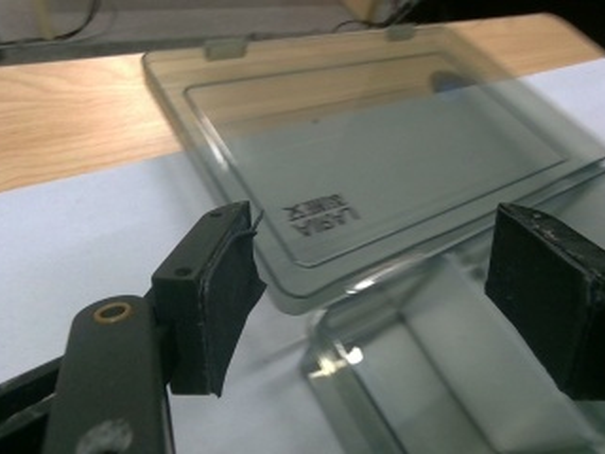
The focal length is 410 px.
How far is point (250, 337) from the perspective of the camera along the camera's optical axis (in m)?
0.145

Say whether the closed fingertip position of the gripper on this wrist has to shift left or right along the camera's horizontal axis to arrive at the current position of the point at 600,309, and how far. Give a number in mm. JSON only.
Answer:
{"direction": "right", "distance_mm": 26}

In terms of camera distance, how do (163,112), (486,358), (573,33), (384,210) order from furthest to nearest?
(573,33) > (163,112) > (384,210) > (486,358)

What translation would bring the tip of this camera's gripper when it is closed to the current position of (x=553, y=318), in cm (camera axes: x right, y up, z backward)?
(2.5, -1.4, 4.4)

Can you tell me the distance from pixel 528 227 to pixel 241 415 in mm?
102

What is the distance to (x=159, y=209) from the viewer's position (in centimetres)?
16.8

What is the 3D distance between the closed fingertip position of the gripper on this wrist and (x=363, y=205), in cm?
8.1

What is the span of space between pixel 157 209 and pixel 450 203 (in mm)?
137

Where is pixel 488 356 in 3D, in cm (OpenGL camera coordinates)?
(6.0, -4.2, -12.7)

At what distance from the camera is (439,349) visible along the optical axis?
0.483ft

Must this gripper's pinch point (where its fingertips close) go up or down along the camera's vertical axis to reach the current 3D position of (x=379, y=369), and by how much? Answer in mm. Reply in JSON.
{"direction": "down", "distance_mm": 49}

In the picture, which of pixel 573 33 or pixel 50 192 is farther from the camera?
pixel 573 33

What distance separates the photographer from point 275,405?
5.25 inches

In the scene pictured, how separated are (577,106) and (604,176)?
13.2 cm

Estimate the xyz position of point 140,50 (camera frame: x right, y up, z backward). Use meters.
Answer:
(-0.499, 0.550, -1.308)

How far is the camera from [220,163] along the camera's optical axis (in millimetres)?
188

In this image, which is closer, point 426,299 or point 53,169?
point 426,299

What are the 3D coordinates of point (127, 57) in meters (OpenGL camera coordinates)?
(-0.102, 0.100, -0.248)

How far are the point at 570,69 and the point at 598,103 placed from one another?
1.69 inches

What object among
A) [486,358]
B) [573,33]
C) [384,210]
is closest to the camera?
[486,358]

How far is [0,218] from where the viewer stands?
0.153 metres

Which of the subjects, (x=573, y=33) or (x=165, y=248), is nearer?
(x=165, y=248)

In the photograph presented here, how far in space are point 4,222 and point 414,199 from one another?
0.168 meters

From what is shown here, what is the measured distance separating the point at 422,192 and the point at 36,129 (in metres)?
0.189

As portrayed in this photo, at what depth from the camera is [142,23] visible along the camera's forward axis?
138.4cm

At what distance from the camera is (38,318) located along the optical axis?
0.446 feet

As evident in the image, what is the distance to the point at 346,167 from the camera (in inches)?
8.02
